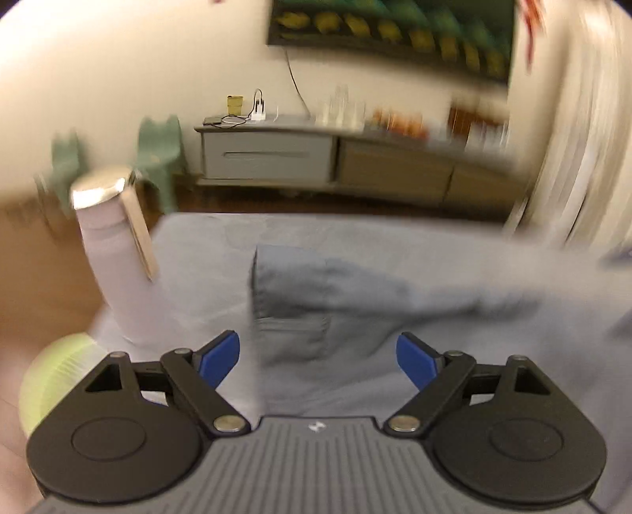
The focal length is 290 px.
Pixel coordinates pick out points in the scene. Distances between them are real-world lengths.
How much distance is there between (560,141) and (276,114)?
1.784 metres

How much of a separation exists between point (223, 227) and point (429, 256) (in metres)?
0.324

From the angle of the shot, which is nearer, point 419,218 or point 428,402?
point 428,402

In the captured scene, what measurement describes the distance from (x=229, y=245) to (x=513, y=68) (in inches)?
78.53

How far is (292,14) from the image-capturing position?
104.1cm

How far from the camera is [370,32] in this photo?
111.9 centimetres

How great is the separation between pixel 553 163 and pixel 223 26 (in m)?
2.158

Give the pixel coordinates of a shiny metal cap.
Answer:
(102, 187)

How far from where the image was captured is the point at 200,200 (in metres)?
1.501

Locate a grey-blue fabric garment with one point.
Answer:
[316,293]

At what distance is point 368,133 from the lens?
48.83 inches

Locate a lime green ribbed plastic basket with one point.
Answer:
[55, 376]

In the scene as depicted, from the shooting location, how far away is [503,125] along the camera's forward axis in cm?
144.4

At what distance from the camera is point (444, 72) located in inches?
51.64

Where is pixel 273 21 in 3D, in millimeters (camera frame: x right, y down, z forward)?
(-244, -1193, 1062)

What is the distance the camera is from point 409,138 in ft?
4.251

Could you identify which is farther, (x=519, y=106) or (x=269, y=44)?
(x=519, y=106)

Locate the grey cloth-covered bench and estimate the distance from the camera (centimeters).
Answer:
(198, 237), 42.0 centimeters

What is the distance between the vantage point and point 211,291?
0.336 metres

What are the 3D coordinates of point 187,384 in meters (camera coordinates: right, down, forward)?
(-0.038, 0.034, 0.070)
